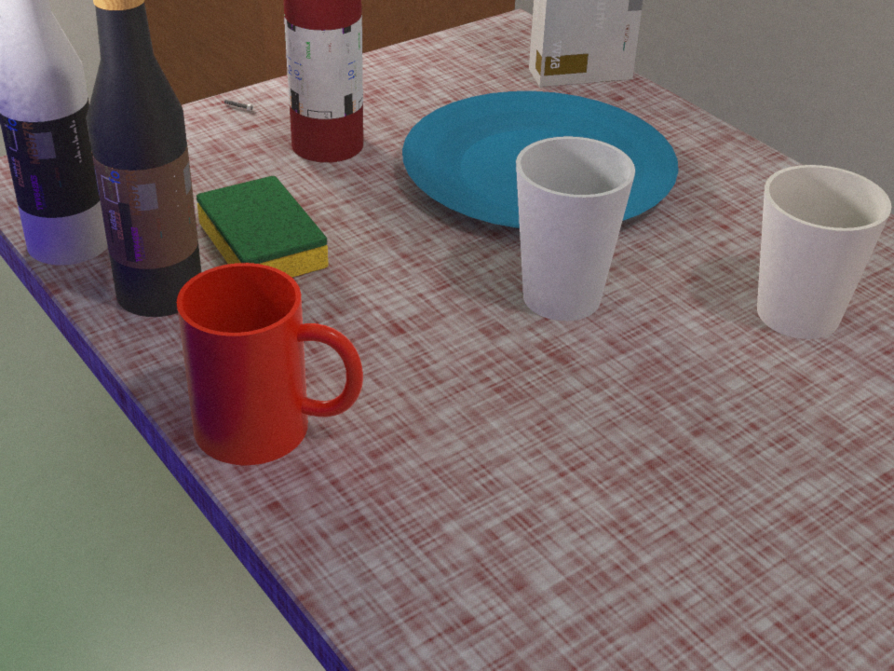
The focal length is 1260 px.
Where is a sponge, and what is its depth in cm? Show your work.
Location: (263, 226)
Opposite edges: (214, 243), (311, 219)
Span in the image = √((311 - 214)² + (243 - 219)²) = 100 px
Physical span ≈ 7.2 cm
Depth = focal length × physical span / span in the image = 1260 × 7.2 / 100 = 90.7 cm
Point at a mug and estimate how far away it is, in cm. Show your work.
Location: (255, 366)
Opposite edges: (260, 264), (285, 455)
Span in the image = √((285 - 260)² + (455 - 264)²) = 193 px
Physical span ≈ 11.4 cm
Depth = focal length × physical span / span in the image = 1260 × 11.4 / 193 = 74.4 cm
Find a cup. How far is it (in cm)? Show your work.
Location: (812, 254)
Opposite edges: (769, 326), (841, 169)
Span in the image = √((841 - 769)² + (326 - 169)²) = 173 px
Physical span ≈ 11.6 cm
Depth = focal length × physical span / span in the image = 1260 × 11.6 / 173 = 84.5 cm
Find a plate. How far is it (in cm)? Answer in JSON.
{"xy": [500, 125], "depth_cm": 106.8}
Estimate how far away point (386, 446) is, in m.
0.76
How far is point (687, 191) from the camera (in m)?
1.00
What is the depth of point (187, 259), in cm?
84.3
